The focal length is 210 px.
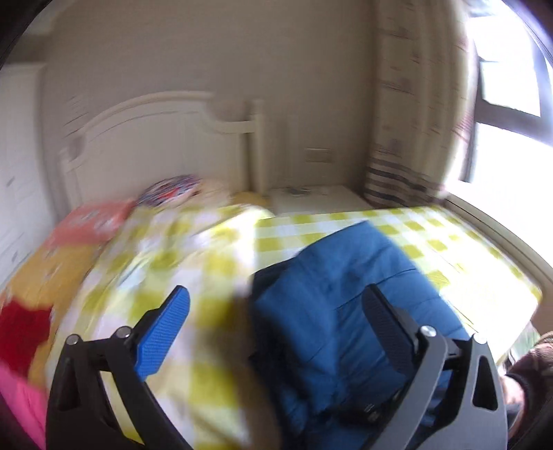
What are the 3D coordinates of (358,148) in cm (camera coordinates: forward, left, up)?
(126.2, -55.1, 52.9)

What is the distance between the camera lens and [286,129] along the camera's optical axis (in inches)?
45.46

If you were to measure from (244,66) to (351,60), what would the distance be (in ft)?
2.22

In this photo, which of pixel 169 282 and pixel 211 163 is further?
pixel 211 163

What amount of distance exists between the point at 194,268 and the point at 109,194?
4.179 feet

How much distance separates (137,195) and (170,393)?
1.30 meters

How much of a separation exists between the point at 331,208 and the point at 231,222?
0.67 m

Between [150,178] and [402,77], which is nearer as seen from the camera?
[402,77]

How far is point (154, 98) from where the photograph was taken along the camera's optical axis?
903 millimetres

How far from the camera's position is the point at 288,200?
45.01 inches

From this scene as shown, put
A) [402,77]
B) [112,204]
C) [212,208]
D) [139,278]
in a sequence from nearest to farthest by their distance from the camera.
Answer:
[139,278] → [212,208] → [402,77] → [112,204]

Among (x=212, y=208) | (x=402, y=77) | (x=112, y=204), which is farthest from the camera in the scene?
(x=112, y=204)

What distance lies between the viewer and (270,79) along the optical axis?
1010 mm

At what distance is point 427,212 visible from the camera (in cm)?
64.9

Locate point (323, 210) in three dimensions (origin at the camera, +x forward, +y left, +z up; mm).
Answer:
(1010, -231, 86)

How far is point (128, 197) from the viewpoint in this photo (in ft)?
3.71

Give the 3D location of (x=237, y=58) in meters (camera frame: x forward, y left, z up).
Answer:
(0.919, 0.218, 0.978)

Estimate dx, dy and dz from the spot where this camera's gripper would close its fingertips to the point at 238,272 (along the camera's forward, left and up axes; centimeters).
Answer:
(23.4, 6.5, -4.2)

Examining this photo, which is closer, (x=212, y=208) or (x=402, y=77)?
(x=212, y=208)

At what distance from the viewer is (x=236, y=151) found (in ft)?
3.77

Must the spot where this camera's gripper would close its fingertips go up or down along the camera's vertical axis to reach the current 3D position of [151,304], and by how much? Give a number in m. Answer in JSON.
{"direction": "down", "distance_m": 0.073}

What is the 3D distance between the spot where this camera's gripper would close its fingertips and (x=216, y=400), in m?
0.16

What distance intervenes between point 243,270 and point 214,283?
0.251ft

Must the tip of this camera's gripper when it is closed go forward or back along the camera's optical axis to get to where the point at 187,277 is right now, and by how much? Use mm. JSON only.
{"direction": "forward", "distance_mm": 179}

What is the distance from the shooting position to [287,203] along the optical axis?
3.649 feet

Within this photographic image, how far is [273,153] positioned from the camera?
120.5 centimetres

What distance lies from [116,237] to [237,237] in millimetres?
313
